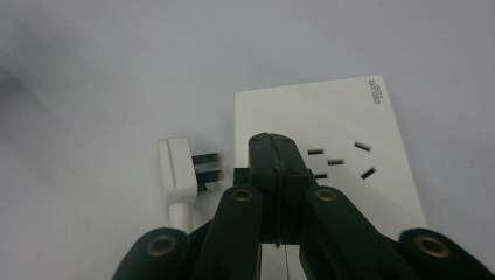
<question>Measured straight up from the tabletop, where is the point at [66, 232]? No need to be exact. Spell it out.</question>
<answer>zero centimetres</answer>
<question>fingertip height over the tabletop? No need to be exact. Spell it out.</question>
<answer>four centimetres</answer>
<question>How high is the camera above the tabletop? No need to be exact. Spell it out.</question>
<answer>fifteen centimetres</answer>
